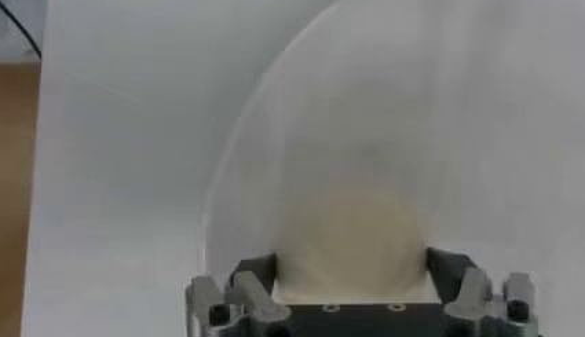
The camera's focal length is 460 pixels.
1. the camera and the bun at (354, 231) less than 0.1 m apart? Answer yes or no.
No
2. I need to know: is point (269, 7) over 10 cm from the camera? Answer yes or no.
Yes
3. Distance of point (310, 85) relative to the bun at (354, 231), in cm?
7.9 cm
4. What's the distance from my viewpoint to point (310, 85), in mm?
216 mm
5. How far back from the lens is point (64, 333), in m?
0.240 m
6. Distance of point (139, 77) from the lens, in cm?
22.9 cm
